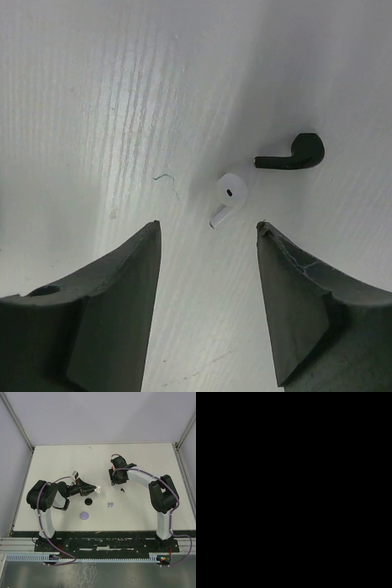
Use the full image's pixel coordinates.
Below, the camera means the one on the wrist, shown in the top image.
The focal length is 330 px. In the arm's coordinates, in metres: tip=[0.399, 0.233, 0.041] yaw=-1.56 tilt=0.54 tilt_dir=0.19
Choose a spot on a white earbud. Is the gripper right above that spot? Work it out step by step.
White earbud: at (230, 193)
Where the gripper would land: (214, 204)
Error right in the image ≈ 0.008 m
Error up in the image ≈ 0.009 m
Image right, in the arm's axes = (cos(yaw), sin(yaw)) = (cos(-1.56), sin(-1.56)) = (0.011, -1.000)
Image up, in the arm's axes = (-sin(yaw), cos(yaw)) = (1.000, 0.011)
Move = error right × image right + error up × image up = 0.008 × (0.011, -1.000) + 0.009 × (1.000, 0.011) = (0.009, -0.008) m
Goal = tip + move = (0.399, 0.233) + (0.009, -0.008) = (0.408, 0.225) m
Length of the move = √(0.009² + (-0.008)²) = 0.012 m
Lined up (within 0.02 m)? 0.012 < 0.02, so yes
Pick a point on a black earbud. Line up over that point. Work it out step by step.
Black earbud: at (295, 155)
Where the gripper would land: (214, 204)
Error right in the image ≈ 0.038 m
Error up in the image ≈ 0.031 m
Image right, in the arm's axes = (cos(yaw), sin(yaw)) = (cos(-1.56), sin(-1.56)) = (0.011, -1.000)
Image up, in the arm's axes = (-sin(yaw), cos(yaw)) = (1.000, 0.011)
Move = error right × image right + error up × image up = 0.038 × (0.011, -1.000) + 0.031 × (1.000, 0.011) = (0.031, -0.038) m
Goal = tip + move = (0.399, 0.233) + (0.031, -0.038) = (0.430, 0.195) m
Length of the move = √(0.031² + (-0.038)²) = 0.049 m
Lined up to begin with (within 0.02 m)? 0.049 ≥ 0.02, so no
